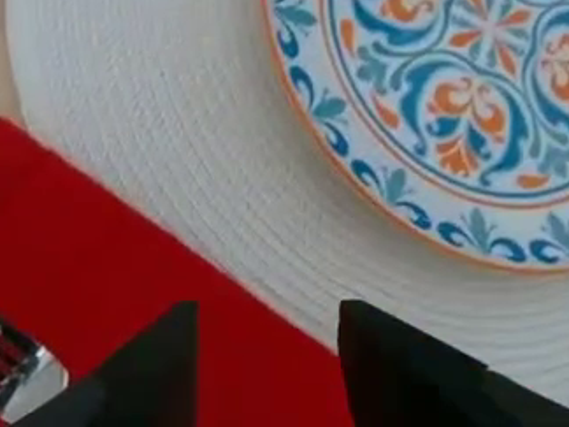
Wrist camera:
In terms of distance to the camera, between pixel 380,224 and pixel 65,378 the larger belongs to pixel 380,224.
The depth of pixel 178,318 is 9.4 centimeters.
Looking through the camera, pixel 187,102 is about 19.9 centimeters away.
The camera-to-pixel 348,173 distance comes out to 19.6 centimeters.
